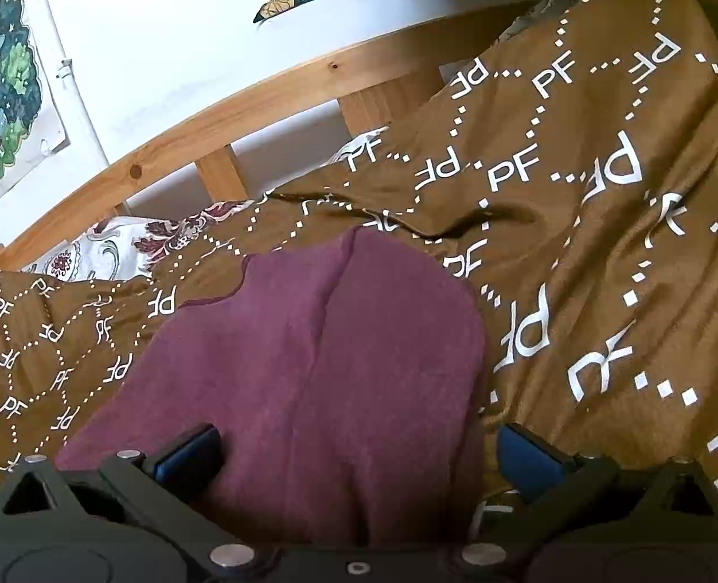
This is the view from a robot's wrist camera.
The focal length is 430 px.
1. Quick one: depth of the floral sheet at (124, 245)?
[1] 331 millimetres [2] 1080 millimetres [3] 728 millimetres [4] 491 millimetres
4
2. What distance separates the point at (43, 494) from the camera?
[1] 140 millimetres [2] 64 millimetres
2
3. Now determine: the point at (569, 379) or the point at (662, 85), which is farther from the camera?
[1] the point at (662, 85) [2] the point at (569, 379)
1
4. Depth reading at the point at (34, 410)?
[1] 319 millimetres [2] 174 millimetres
1
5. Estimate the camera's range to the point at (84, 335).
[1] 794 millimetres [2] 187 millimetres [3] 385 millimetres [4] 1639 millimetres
3
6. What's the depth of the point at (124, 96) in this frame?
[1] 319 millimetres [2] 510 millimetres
2
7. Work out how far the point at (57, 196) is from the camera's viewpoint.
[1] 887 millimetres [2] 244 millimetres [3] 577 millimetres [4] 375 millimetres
3
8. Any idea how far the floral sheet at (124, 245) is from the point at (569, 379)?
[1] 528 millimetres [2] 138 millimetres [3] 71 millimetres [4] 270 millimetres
1
